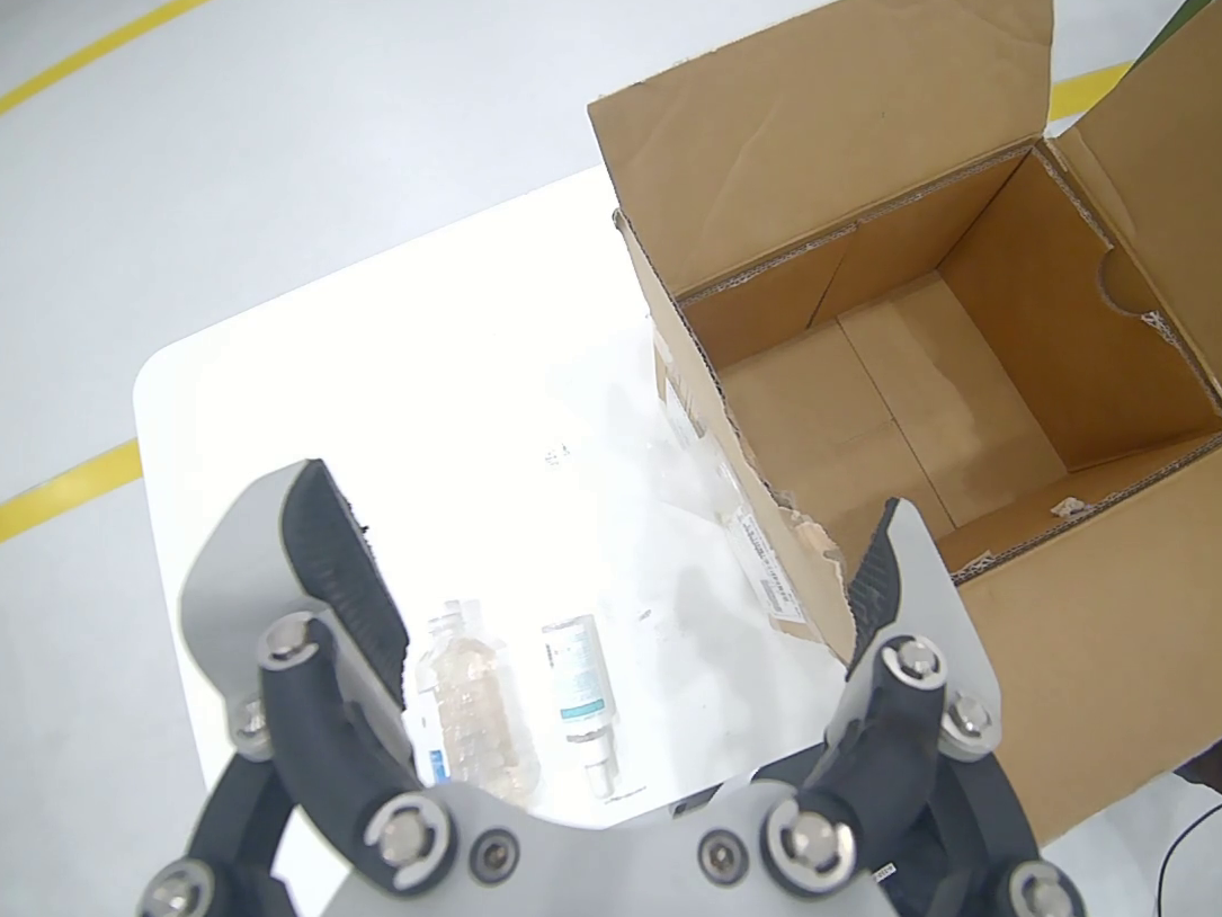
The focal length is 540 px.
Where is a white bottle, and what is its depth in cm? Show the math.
Position in the image: (572, 643)
Edge pixels: (567, 619), (606, 798)
Span in pixels = √((606 - 567)² + (798 - 619)²) = 183 px
Actual span ≈ 14.5 cm
Distance from the camera = focal length × actual span / span in pixels = 540 × 14.5 / 183 = 42.8 cm
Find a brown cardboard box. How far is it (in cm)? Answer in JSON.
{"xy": [912, 296], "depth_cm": 50.1}
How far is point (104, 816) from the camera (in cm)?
105.5
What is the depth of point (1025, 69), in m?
0.325
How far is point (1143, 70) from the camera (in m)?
0.297
